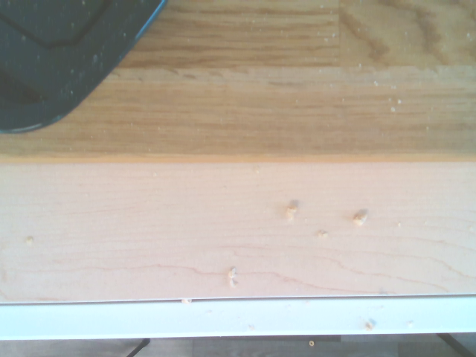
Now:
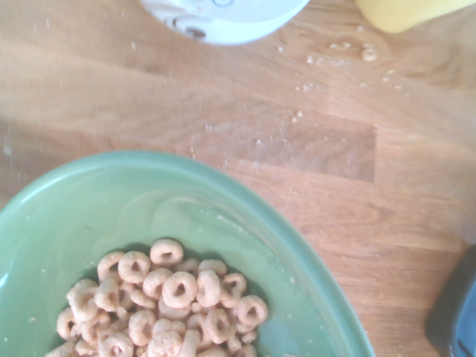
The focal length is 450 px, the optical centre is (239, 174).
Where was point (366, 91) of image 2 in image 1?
out of view
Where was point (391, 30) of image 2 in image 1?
out of view
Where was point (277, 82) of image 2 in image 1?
out of view
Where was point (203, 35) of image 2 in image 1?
out of view
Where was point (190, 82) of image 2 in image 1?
out of view
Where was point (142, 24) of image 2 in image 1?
out of view
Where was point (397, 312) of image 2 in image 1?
out of view
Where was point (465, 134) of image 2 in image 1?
out of view
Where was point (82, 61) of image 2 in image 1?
out of view
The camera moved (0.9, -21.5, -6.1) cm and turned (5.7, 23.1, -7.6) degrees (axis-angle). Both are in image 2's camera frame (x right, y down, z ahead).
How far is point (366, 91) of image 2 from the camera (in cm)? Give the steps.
Match in image 1: out of view, so can't triangulate
Depth by eye ≈ 38.1 cm
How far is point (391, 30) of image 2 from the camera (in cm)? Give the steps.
Match in image 1: out of view, so can't triangulate
Depth by eye ≈ 39.5 cm
